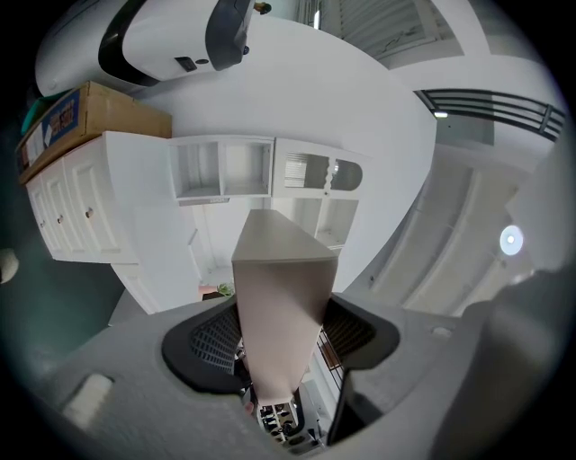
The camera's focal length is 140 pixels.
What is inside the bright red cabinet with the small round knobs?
The cabinet with the small round knobs is white, not red, and its doors are closed.
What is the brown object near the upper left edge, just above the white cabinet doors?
A cardboard box
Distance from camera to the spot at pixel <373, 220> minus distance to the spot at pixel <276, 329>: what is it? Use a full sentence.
Seen from the camera, the spot at pixel <373, 220> lies further off than the spot at pixel <276, 329> by about 1.39 m.
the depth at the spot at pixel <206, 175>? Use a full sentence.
The range from the camera to the spot at pixel <206, 175> is 0.77 m.
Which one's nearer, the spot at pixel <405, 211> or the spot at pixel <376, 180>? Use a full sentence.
Of the spot at pixel <405, 211> and the spot at pixel <376, 180>, nearest the camera position is the spot at pixel <376, 180>.
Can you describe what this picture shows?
A fisheye view shows a gripper holding a pale rectangular box in a room with white cabinets and shelves, seen turned on its side.
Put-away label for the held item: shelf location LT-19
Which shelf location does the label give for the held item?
The label gives shelf location LT-19.
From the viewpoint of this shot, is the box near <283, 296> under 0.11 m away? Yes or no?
yes
